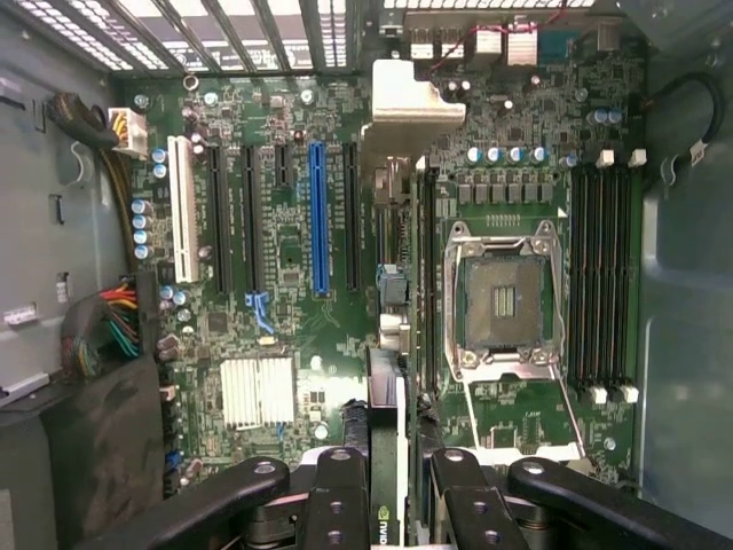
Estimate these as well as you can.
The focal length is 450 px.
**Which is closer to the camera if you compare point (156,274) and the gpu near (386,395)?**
The gpu near (386,395).

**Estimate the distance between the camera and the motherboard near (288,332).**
~28.6 cm.

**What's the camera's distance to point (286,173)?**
~26.8 cm.

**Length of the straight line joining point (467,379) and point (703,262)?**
~14.4 cm.

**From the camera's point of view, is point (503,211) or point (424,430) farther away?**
Point (503,211).

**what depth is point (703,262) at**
~24.2 cm.

